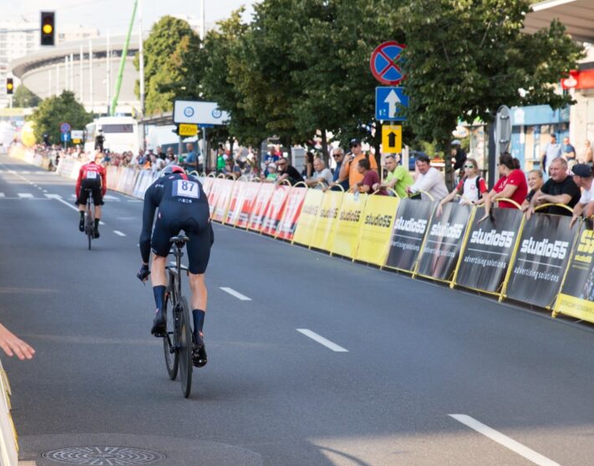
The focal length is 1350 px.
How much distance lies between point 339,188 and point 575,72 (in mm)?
22621

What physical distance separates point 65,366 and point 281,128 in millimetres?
30785

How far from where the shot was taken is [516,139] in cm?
6783

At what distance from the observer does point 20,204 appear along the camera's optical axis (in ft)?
146

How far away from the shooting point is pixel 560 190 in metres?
17.1

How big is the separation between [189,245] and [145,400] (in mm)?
1477

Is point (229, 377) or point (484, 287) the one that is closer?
point (229, 377)

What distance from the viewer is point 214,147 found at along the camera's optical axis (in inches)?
2424

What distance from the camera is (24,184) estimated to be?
66.3 m

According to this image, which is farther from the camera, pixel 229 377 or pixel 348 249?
pixel 348 249

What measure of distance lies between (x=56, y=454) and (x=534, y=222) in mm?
9841

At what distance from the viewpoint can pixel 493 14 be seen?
25397mm

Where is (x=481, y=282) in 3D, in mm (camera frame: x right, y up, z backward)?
(2449, -659, -17990)

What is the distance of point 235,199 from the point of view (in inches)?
1401

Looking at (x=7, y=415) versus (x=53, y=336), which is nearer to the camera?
(x=7, y=415)

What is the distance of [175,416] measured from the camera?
30.4 feet

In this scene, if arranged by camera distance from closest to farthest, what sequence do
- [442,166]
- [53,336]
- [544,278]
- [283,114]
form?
[53,336] < [544,278] < [442,166] < [283,114]

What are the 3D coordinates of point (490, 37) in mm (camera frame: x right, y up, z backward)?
(3669, 3702, -25605)

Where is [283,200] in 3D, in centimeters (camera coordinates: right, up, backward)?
(-30, 73, -2992)

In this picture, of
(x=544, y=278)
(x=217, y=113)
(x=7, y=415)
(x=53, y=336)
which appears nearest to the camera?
(x=7, y=415)

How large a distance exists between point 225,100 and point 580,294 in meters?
34.7

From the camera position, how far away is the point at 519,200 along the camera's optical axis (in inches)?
725

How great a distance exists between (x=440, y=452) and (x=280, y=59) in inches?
1285
